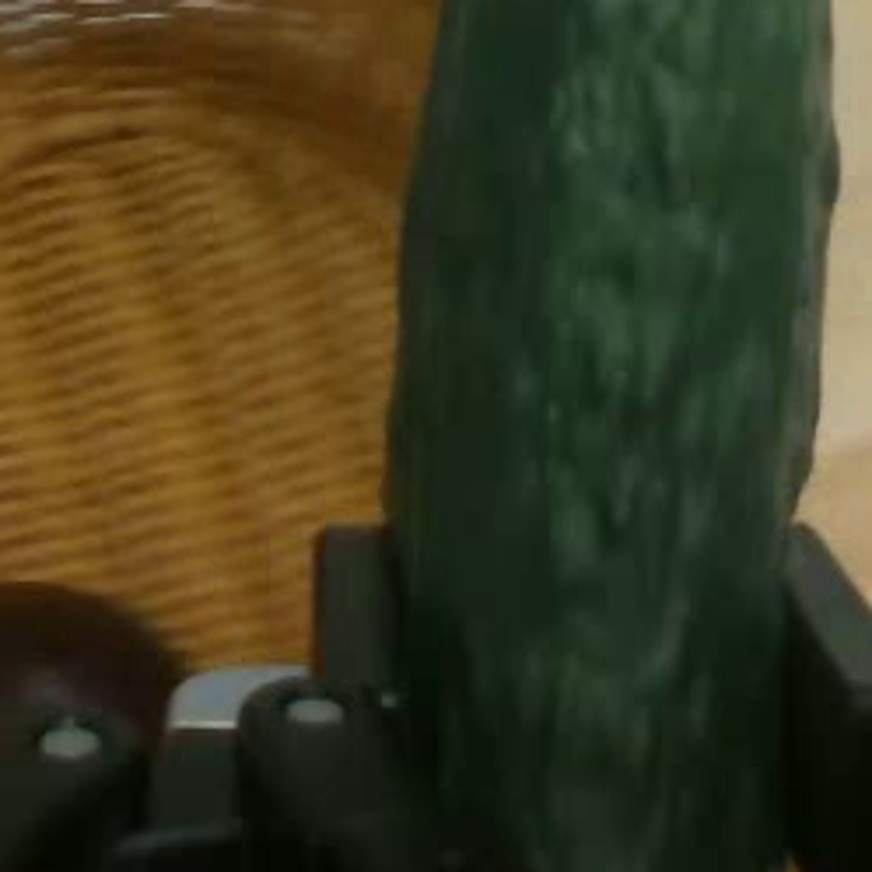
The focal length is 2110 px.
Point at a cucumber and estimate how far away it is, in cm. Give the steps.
Position in the image: (621, 187)
Endpoints: (400, 269), (819, 299)
Size in pixels = √((819 - 400)² + (299 - 269)²) = 420 px
Actual size ≈ 3.2 cm
Distance from the camera = focal length × actual size / size in pixels = 2110 × 3.2 / 420 = 16.1 cm
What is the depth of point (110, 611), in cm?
41.4
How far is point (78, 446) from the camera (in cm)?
44.1
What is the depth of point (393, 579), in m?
0.17
